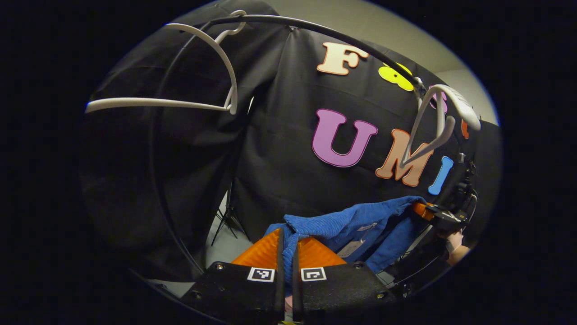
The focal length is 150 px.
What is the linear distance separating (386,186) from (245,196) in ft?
3.020

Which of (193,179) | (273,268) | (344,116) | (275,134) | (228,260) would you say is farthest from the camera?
(228,260)

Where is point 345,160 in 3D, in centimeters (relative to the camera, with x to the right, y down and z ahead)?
(30.0, -3.3, 71.1)

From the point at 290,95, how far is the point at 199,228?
1035 mm

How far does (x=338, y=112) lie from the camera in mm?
674

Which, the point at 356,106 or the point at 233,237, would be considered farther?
the point at 233,237

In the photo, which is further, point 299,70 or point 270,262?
point 299,70

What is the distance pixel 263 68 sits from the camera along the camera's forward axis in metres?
0.652

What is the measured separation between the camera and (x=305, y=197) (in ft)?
2.738

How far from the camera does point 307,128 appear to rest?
2.453 ft

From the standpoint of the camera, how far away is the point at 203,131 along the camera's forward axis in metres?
0.525

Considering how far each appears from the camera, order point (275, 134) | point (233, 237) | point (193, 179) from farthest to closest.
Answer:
point (233, 237) → point (275, 134) → point (193, 179)

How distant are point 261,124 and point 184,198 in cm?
62.6

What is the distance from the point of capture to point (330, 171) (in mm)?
756

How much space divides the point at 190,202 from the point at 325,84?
99.2cm

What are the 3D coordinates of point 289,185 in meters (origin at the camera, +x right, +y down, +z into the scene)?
(0.011, 0.133, 0.847)

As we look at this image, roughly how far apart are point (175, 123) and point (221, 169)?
0.405 meters

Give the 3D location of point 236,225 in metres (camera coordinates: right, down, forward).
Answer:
(-0.503, 0.671, 1.248)

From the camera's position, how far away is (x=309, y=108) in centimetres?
72.2

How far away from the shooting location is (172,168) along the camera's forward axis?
43.1 cm

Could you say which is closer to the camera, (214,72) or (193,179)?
(214,72)

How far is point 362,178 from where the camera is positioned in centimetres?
70.8

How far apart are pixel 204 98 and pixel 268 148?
0.484m
